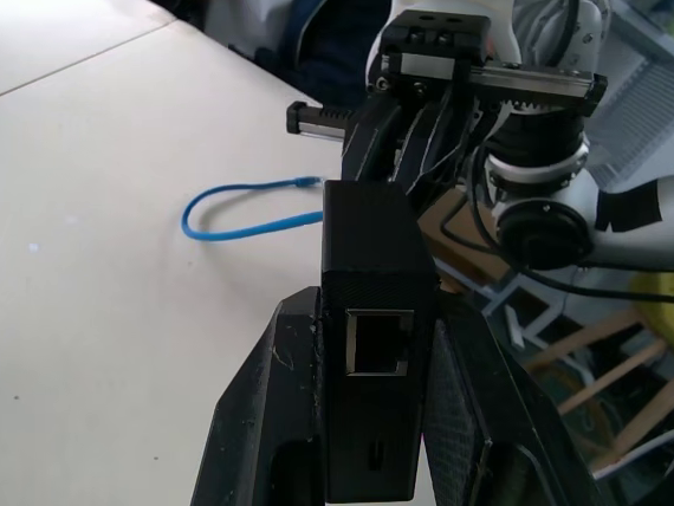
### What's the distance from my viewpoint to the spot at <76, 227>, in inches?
11.6 in.

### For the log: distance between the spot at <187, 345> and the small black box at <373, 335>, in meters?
0.223 m.

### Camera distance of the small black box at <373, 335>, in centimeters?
8.1 cm.

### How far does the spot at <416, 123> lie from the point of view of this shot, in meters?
0.159 m.

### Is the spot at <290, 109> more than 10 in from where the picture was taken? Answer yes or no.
No.

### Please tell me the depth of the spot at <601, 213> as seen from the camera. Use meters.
0.328 m.

